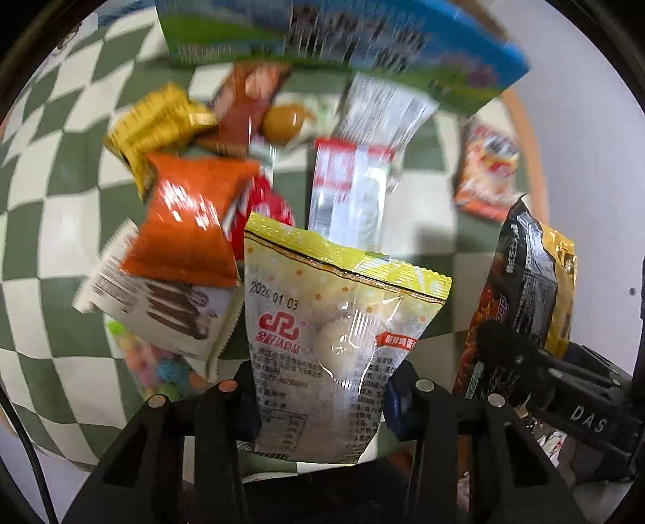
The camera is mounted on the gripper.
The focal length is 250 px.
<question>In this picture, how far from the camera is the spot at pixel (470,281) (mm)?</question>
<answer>318 millimeters</answer>
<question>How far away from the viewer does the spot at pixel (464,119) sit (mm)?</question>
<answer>305 millimeters</answer>
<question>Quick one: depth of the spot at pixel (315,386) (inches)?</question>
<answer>3.6 inches</answer>
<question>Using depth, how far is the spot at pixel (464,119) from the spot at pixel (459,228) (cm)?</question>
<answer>19.3 centimeters</answer>
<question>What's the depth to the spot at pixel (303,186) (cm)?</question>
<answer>26.5 centimeters</answer>
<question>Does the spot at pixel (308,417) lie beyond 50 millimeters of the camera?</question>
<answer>yes</answer>
